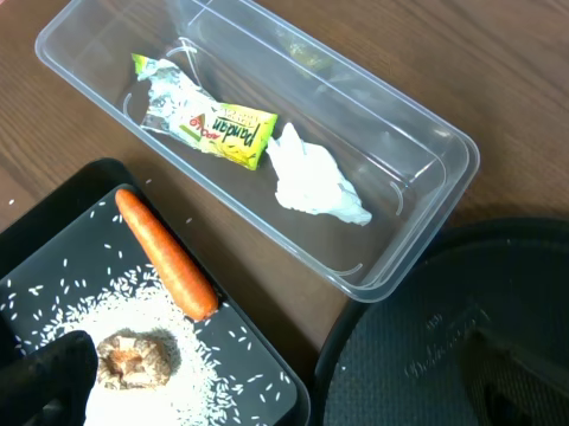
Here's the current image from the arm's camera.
> Set the gripper width for the carrot @ (x=186, y=284): how wide is it?
2.6cm.
> The carrot @ (x=186, y=284) — depth?
(1) 15.8cm (2) 31.0cm
2
> camera to the white tissue @ (x=315, y=191) distance pls
(1) 105.7cm (2) 57.7cm (3) 31.5cm (4) 193.7cm
3
